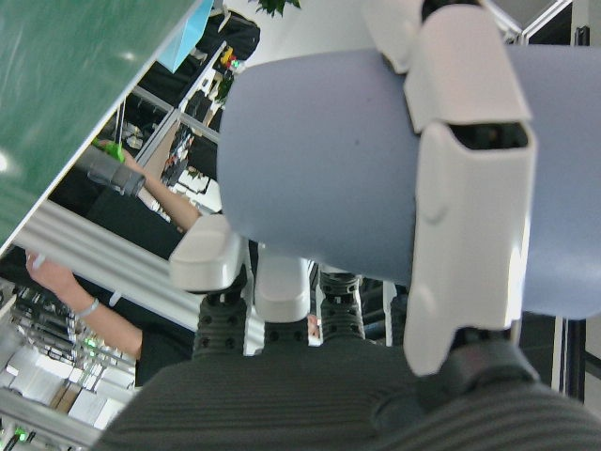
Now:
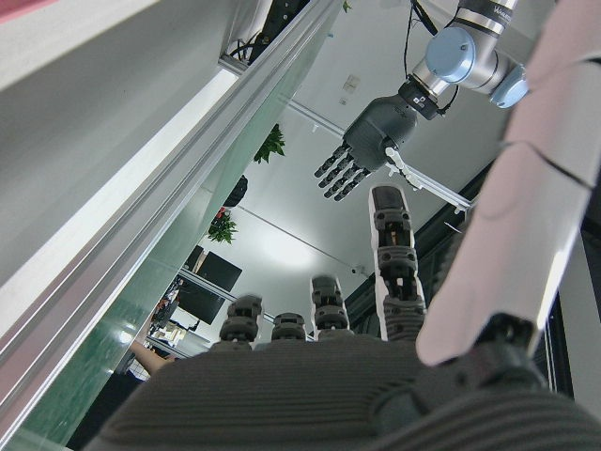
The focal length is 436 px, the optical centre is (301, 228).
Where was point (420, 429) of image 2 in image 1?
on the gripper
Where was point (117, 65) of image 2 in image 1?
out of view
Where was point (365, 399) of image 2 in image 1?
on the gripper
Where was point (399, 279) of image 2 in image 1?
moved
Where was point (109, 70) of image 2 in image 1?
out of view
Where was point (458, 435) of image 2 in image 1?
on the gripper
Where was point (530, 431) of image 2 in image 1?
on the gripper
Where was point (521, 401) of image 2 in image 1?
on the gripper
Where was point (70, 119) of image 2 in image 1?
out of view
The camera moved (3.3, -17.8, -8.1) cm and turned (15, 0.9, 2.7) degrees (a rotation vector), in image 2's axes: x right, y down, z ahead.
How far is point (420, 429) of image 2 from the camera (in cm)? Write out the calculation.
In image 1: it moves with the camera, so can't triangulate
Depth by eye ≈ 7.0 cm
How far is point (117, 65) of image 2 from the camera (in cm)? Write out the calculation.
In image 1: out of view, so can't triangulate
Depth by eye ≈ 59.4 cm
